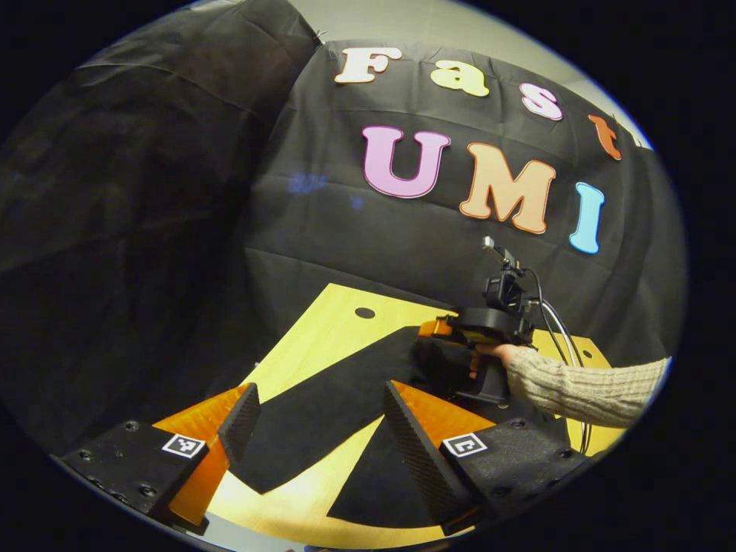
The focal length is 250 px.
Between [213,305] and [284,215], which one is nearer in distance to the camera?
[213,305]

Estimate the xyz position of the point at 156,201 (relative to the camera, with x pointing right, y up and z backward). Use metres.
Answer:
(-0.428, 0.185, -0.339)

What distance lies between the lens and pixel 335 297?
661mm

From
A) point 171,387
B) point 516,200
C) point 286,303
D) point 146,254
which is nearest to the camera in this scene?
point 146,254

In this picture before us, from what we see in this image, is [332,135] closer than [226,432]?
No

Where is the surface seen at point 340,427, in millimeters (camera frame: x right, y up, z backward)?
(-25, -222, -257)

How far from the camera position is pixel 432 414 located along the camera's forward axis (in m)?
0.10

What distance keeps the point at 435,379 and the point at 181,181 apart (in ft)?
2.34

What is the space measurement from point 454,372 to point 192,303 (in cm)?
70.1

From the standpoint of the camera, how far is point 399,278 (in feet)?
2.88

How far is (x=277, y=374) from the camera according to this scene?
1.060 ft

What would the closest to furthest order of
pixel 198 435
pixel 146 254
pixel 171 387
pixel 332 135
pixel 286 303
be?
1. pixel 198 435
2. pixel 146 254
3. pixel 171 387
4. pixel 332 135
5. pixel 286 303

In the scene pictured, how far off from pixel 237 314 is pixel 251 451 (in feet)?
2.80

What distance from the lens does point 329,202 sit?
34.08 inches

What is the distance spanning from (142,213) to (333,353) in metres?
0.50

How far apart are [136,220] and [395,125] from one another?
2.882ft

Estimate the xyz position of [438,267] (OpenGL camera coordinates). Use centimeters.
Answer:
(25.3, 3.5, -83.5)

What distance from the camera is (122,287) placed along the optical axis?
0.29m

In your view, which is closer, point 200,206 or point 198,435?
point 198,435

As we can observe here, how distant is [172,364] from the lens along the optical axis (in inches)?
18.44

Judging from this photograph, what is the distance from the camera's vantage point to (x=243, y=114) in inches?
20.45

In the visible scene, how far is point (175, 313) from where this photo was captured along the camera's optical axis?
0.49m

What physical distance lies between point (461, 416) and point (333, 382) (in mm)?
281
